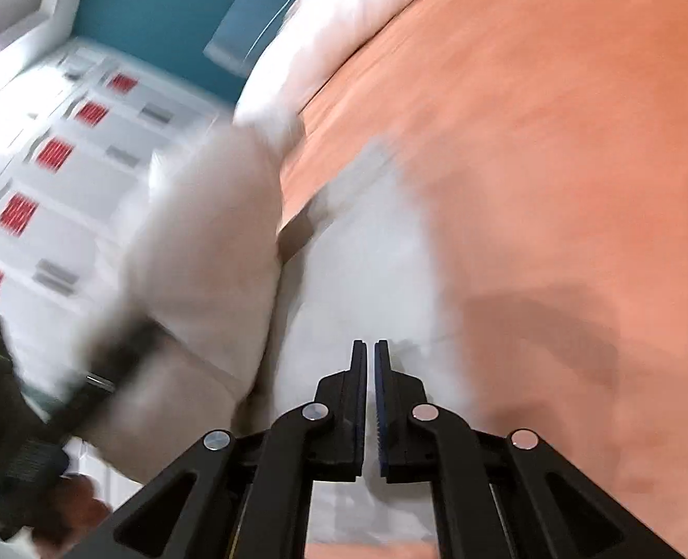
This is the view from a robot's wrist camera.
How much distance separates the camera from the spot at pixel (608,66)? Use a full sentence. From the viewpoint of this photo, the spot at pixel (608,66) is 0.130 metres away.
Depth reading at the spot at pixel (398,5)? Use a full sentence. The image puts the spot at pixel (398,5) at a depth of 0.583 metres.
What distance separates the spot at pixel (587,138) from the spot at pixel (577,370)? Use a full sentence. The segment joining the spot at pixel (587,138) and the spot at pixel (577,370) has a length of 0.141 metres.
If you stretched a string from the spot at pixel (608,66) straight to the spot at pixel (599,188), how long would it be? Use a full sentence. The spot at pixel (608,66) and the spot at pixel (599,188) are 0.113 metres apart.
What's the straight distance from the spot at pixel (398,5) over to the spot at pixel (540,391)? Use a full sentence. The estimated distance from the spot at pixel (540,391) to the spot at pixel (398,5) is 0.876 metres.
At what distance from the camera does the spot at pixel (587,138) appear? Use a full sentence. The spot at pixel (587,138) has a depth from the camera of 0.142 metres.
